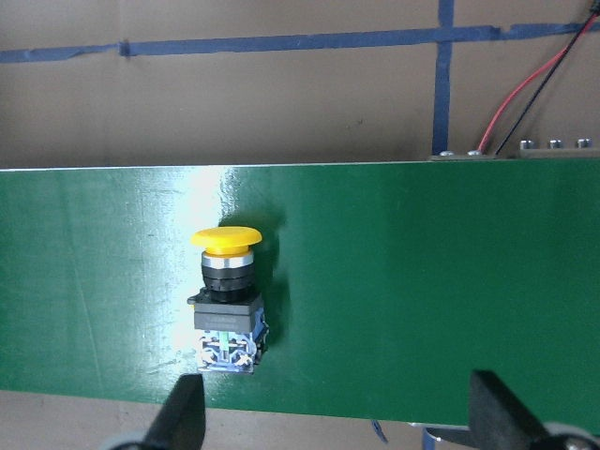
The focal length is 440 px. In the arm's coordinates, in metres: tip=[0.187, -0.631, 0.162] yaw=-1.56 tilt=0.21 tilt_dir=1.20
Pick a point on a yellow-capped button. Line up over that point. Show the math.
Yellow-capped button: pixel (223, 241)
Spot straight below the gripper: (355, 317)
Error right in the picture ≈ -0.069 m
Error up in the picture ≈ 0.047 m
Picture right, in the arm's axes = (cos(yaw), sin(yaw)) = (cos(-1.56), sin(-1.56)) = (0.011, -1.000)
Picture up, in the arm's axes = (-sin(yaw), cos(yaw)) = (1.000, 0.011)
Move = error right * picture right + error up * picture up = -0.069 * (0.011, -1.000) + 0.047 * (1.000, 0.011) = (0.046, 0.070) m
Goal = tip + move = (0.187, -0.631) + (0.046, 0.070) = (0.233, -0.561) m
Distance to move = sqrt(0.046^2 + 0.070^2) = 0.084 m
Already lined up (within 0.02 m)? 0.084 >= 0.02, so no
